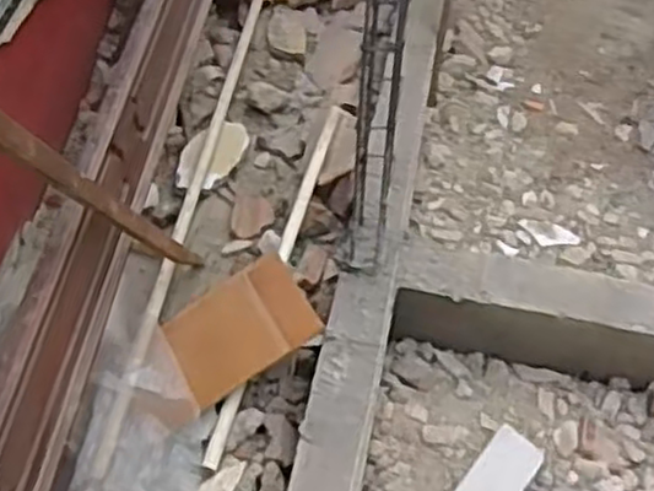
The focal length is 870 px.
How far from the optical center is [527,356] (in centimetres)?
198.1

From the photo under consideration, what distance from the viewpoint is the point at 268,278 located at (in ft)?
6.194

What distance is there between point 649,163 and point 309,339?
1.117 m

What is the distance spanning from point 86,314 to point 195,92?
990mm

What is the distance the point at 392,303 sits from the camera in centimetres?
185.4

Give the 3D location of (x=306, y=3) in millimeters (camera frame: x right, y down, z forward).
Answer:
(-71, -763, 2673)

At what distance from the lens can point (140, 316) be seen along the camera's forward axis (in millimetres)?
1908

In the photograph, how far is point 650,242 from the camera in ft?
7.274

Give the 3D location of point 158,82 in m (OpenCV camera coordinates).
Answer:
(-0.390, -0.376, 1.944)

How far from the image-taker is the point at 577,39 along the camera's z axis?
8.768ft

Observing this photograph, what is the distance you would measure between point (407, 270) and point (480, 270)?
0.168m

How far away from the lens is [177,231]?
209.9 centimetres

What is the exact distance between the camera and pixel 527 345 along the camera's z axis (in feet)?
6.406

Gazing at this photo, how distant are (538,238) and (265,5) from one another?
109.2cm

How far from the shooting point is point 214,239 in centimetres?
215.3

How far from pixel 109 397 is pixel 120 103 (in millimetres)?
590

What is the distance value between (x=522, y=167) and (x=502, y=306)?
2.010 ft

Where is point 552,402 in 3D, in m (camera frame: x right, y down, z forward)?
(0.473, 0.327, 1.933)
